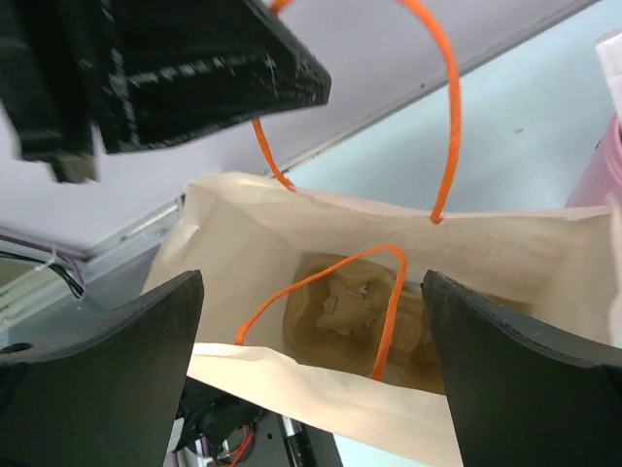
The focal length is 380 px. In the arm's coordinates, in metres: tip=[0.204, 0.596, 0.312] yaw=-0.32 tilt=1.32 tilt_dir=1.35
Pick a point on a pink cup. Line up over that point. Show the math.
Pink cup: at (601, 180)
Going straight down, the gripper lands at: (402, 342)
Gap right in the image ≈ 0.167 m
Gap up in the image ≈ 0.100 m
Image right, in the arm's axes = (cos(yaw), sin(yaw)) = (cos(-0.32), sin(-0.32)) = (0.949, -0.315)
Image up, in the arm's axes = (-sin(yaw), cos(yaw)) = (0.315, 0.949)
Move = gap right × image right + gap up × image up = 0.167 × (0.949, -0.315) + 0.100 × (0.315, 0.949) = (0.190, 0.042) m
New position = tip + move = (0.204, 0.596) + (0.190, 0.042) = (0.394, 0.638) m
Length of the move = √(0.190² + 0.042²) = 0.195 m
Already lined up (within 0.02 m)? 0.195 ≥ 0.02, so no
